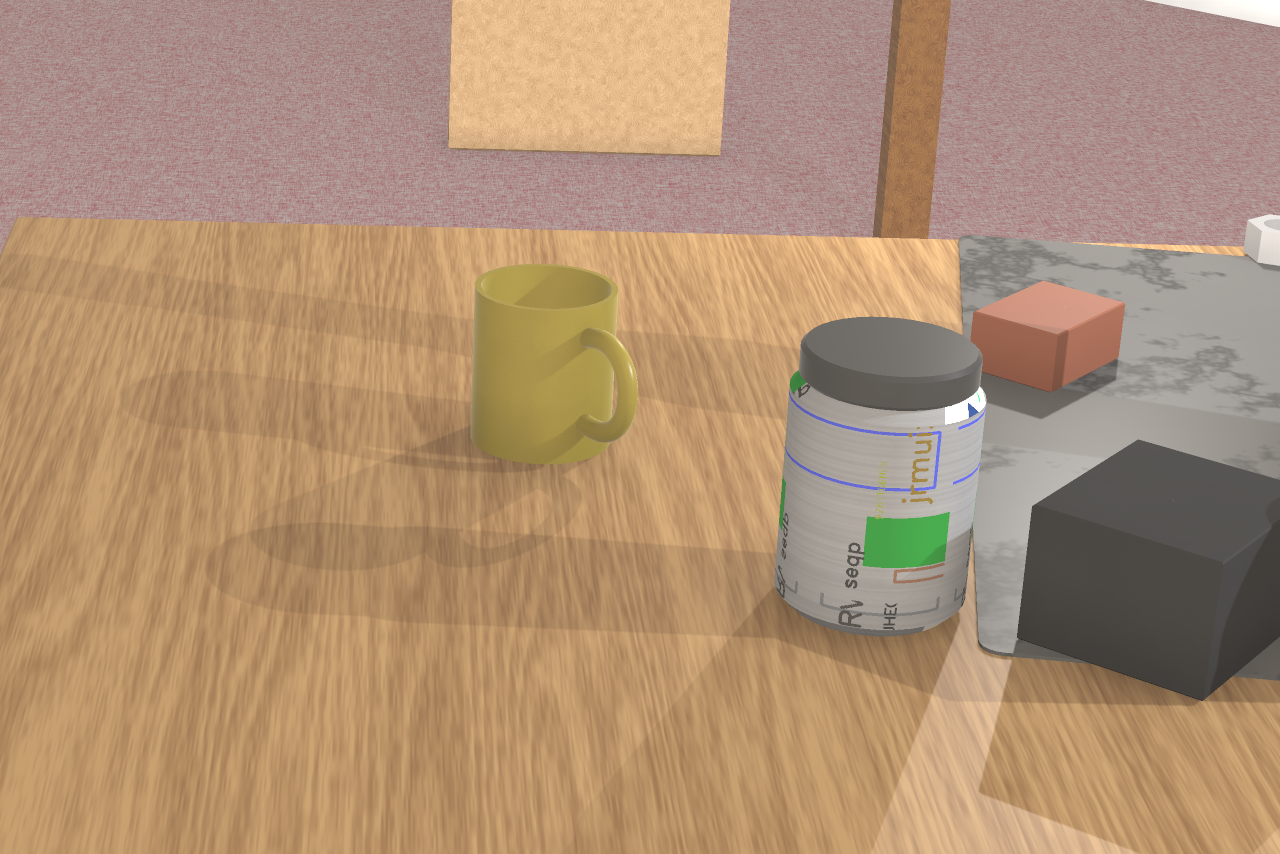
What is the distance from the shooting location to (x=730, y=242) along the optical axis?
5.339 feet

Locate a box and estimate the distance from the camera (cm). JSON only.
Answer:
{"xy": [1047, 335], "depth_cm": 140.2}

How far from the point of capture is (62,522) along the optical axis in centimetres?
119.9

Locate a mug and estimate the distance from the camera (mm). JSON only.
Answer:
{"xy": [548, 365], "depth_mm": 1271}

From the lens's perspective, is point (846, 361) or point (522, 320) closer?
point (846, 361)

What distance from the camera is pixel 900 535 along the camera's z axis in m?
1.111

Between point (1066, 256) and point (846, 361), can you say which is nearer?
point (846, 361)

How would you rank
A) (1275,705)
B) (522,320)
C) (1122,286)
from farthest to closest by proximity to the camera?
(1122,286)
(522,320)
(1275,705)

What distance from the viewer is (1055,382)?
1.411m

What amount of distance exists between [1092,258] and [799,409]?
0.562 metres

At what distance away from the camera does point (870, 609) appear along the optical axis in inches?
44.24

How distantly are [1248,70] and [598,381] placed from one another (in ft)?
12.105

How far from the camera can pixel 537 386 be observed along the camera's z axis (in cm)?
127.5

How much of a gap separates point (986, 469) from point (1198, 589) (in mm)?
243

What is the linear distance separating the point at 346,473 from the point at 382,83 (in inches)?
124.60

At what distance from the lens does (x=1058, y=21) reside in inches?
198.30

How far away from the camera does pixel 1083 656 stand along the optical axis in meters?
1.118

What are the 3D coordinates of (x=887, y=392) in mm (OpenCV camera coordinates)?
(101, -14, 1091)

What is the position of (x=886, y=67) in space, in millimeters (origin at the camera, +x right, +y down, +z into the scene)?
(427, -623, 4639)
